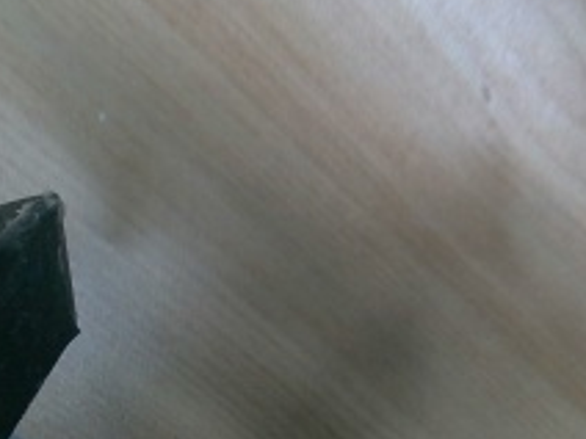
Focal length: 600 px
Camera distance of the spot at (x=192, y=310)? Use a full sentence.
Answer:
The depth of the spot at (x=192, y=310) is 11.9 cm.
20 cm: is the spot at (x=26, y=321) farther than that from the camera? (yes/no)
Answer:
no
Find the distance between the spot at (x=34, y=316) and the camera. Use a full sentence.
Answer:
From where the picture was taken, the spot at (x=34, y=316) is about 8.1 cm away.
the camera and the spot at (x=465, y=291) more than 20 cm apart? (yes/no)
Answer:
no
